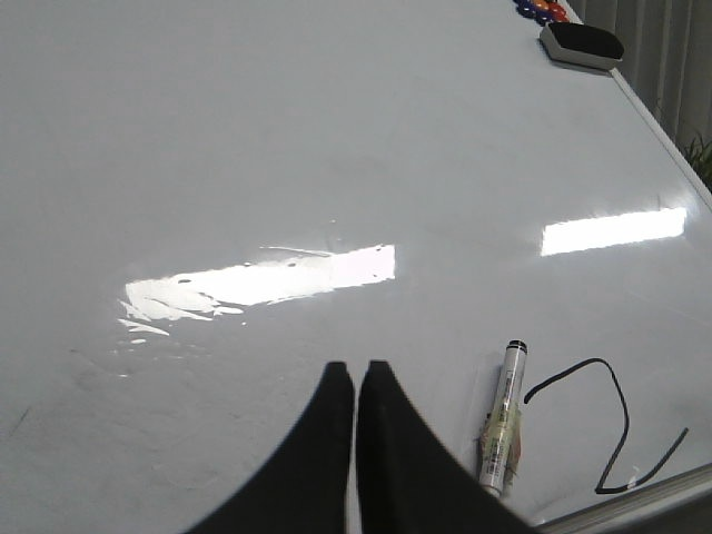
distance from camera to the spot at pixel (139, 170)	40.5 cm.
eraser pixel	(582, 41)
the spot at pixel (463, 407) camera depth	39.5 cm.
